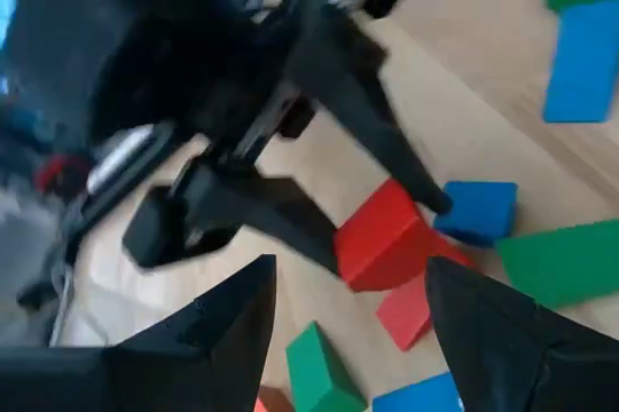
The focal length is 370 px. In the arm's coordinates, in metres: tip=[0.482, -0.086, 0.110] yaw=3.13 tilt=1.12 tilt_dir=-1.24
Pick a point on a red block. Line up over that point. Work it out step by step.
Red block: at (378, 236)
Where the gripper would land: (474, 362)
Error right in the picture ≈ 0.002 m
Error up in the picture ≈ 0.021 m
Picture right, in the arm's axes = (cos(yaw), sin(yaw)) = (cos(3.13), sin(3.13)) = (-1.000, 0.012)
Picture up, in the arm's axes = (-sin(yaw), cos(yaw)) = (-0.012, -1.000)
Move = error right * picture right + error up * picture up = 0.002 * (-1.000, 0.012) + 0.021 * (-0.012, -1.000) = (-0.002, -0.021) m
Target = tip + move = (0.482, -0.086) + (-0.002, -0.021) = (0.480, -0.107) m
Distance to move = sqrt((-0.002)^2 + (-0.021)^2) = 0.021 m
Lined up to begin with (within 0.02 m)? 0.021 >= 0.02, so no
